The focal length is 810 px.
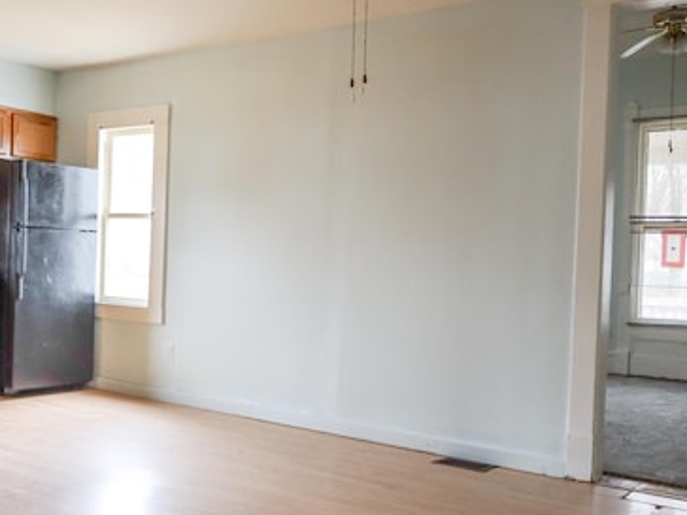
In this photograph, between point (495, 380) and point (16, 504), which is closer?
point (16, 504)

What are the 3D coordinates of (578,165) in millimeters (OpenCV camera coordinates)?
(1168, -461, 4222)

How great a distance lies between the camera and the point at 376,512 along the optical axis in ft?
11.2

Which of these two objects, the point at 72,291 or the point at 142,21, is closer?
the point at 142,21

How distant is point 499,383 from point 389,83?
184 centimetres

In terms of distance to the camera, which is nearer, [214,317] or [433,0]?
[433,0]

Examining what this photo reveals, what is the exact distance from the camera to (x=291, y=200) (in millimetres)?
5222

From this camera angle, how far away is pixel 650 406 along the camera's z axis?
619 centimetres

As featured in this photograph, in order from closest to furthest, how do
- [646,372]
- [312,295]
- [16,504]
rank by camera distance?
[16,504], [312,295], [646,372]

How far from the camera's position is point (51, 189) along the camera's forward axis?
5722 millimetres

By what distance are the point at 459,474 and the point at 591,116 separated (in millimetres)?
1905

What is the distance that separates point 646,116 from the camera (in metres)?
7.89

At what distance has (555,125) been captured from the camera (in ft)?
14.2

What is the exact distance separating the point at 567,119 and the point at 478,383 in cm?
146

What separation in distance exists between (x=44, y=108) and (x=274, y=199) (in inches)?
94.0

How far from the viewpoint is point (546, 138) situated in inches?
171

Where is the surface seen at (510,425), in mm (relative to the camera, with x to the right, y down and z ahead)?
(877, 892, 4376)

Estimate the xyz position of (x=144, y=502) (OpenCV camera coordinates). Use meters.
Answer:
(-0.84, 1.04, 3.33)

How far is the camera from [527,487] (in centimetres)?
396

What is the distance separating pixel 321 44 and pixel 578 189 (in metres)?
1.89

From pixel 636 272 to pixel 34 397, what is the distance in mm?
5533

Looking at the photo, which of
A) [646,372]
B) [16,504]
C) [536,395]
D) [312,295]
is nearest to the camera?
[16,504]

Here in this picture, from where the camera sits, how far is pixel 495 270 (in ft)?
14.7
